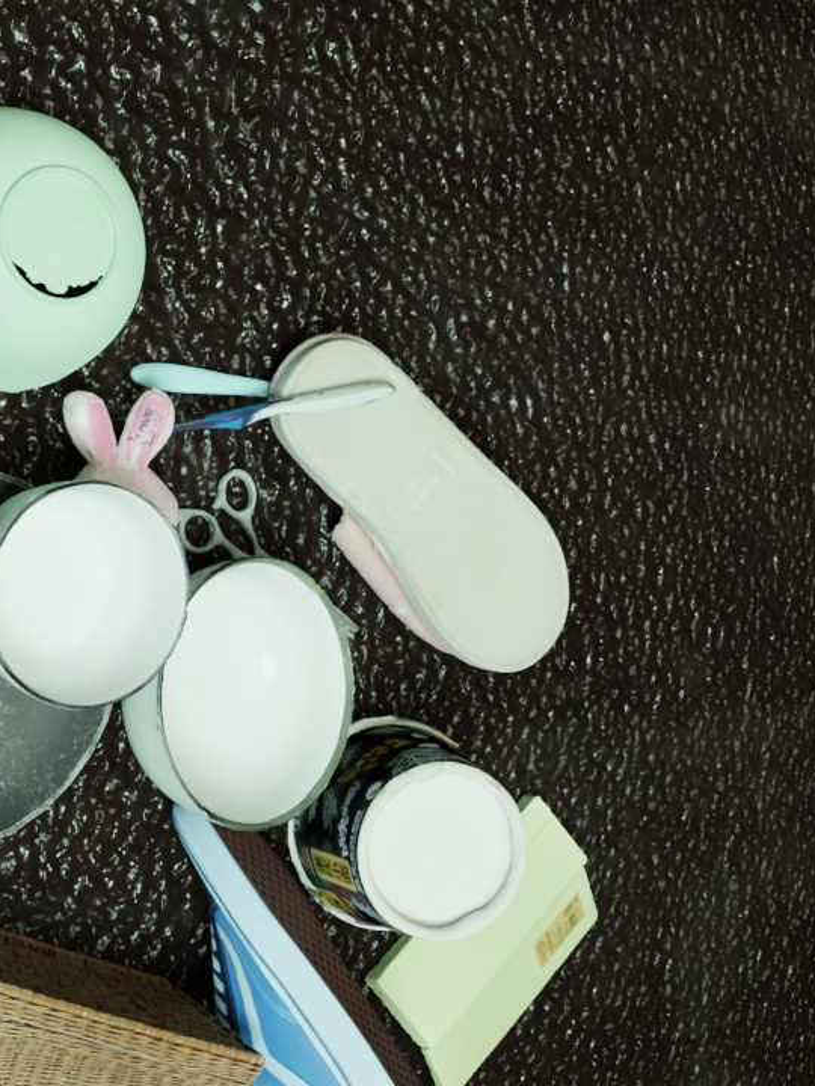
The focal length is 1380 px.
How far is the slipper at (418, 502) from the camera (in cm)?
88.5
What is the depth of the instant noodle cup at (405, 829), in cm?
84.9
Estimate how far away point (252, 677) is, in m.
0.761
